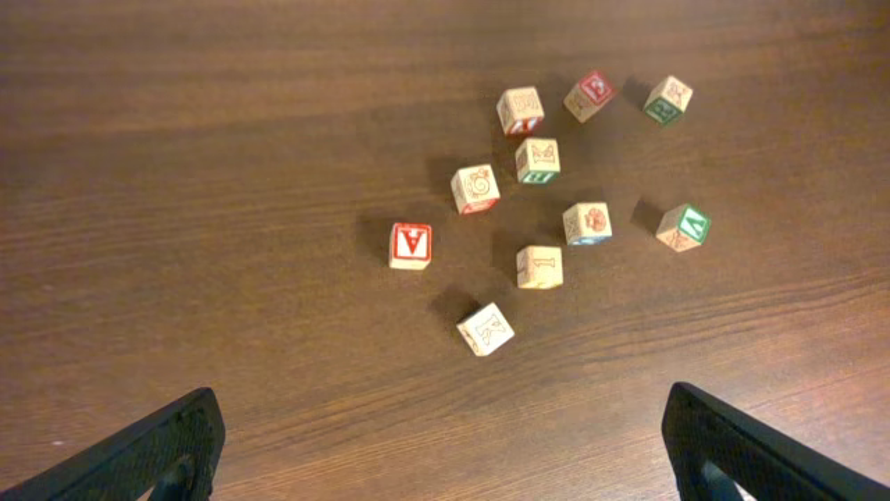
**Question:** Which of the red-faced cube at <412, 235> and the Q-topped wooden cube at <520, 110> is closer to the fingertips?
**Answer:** The red-faced cube

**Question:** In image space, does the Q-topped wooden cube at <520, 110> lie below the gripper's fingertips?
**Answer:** No

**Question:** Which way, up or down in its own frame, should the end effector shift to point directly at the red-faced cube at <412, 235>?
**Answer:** Down

